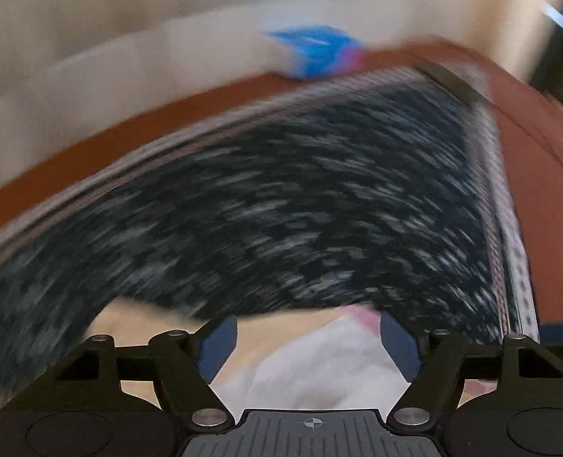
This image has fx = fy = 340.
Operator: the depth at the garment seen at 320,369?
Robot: 24.2 centimetres.
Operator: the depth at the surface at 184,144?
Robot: 39.4 centimetres.
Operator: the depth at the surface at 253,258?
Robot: 30.5 centimetres.
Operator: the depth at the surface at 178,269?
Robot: 29.6 centimetres.
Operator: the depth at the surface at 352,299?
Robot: 28.5 centimetres.
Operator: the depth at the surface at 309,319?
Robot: 26.6 centimetres.
